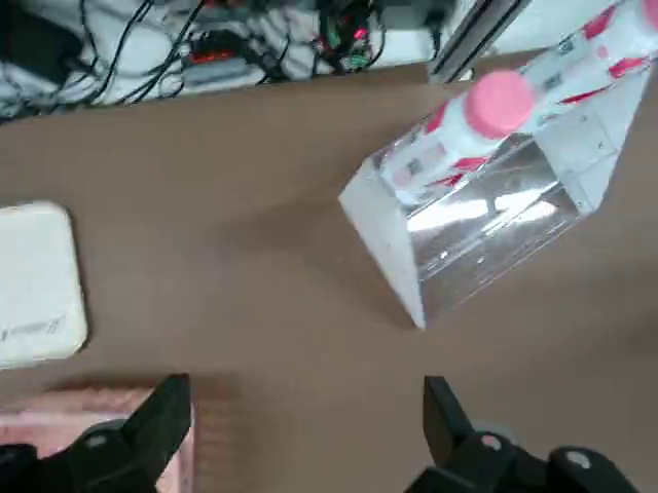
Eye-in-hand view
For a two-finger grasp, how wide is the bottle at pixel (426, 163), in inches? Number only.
2.1
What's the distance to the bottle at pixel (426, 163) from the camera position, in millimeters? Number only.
315
